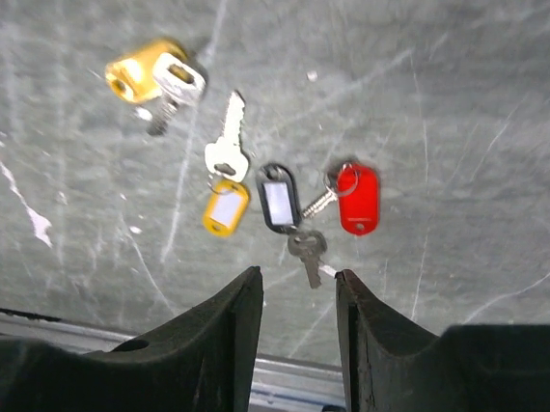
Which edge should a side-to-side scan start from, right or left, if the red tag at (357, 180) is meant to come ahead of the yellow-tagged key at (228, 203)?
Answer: Right.
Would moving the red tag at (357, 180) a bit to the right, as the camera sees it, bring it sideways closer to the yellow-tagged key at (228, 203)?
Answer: No.
